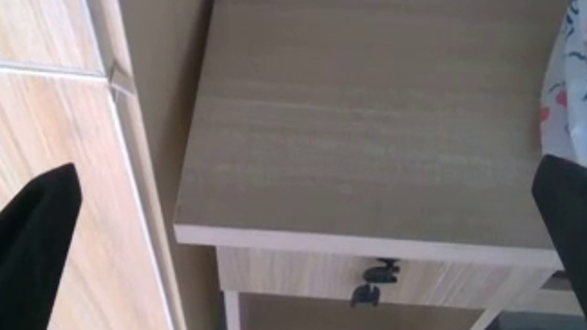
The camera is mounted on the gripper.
whether the spot at pixel (459,280) is farther from the viewer than the spot at pixel (316,215)
(yes/no)
Yes.
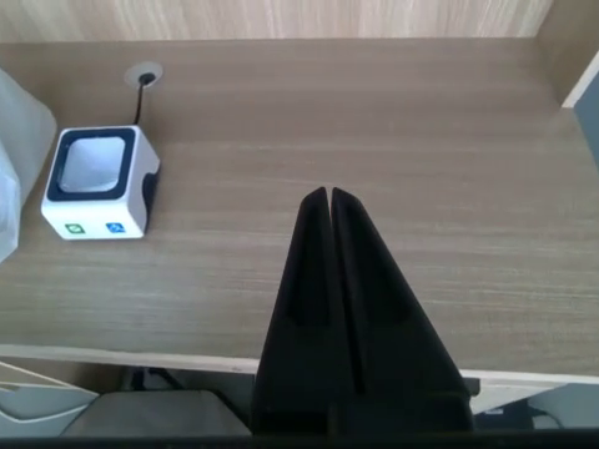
whether the spot at pixel (5,299) is farther from the viewer than the spot at pixel (414,21)
(yes/no)
No.
